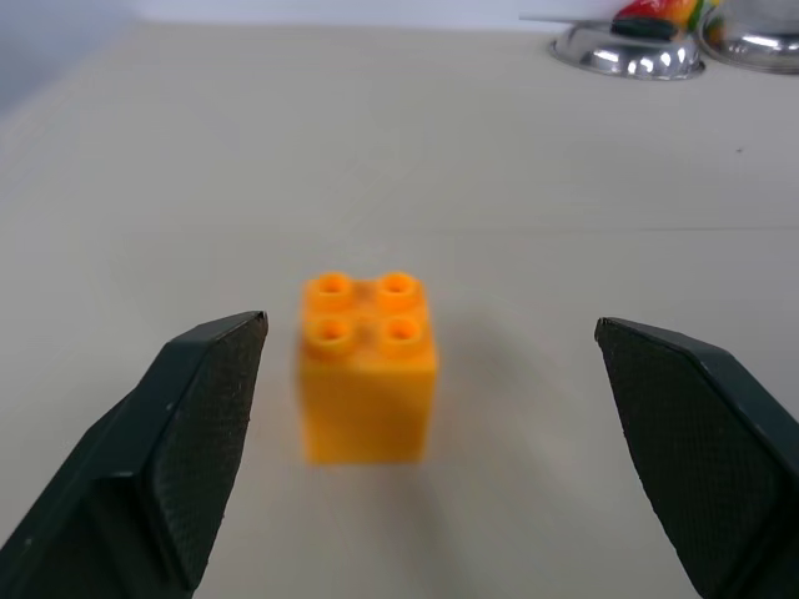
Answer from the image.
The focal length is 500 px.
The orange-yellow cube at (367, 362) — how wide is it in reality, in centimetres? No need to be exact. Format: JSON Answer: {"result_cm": 3}
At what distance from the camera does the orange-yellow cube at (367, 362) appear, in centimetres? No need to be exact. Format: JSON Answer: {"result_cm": 12}
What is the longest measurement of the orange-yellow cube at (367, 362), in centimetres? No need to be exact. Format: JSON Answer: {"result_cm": 5}
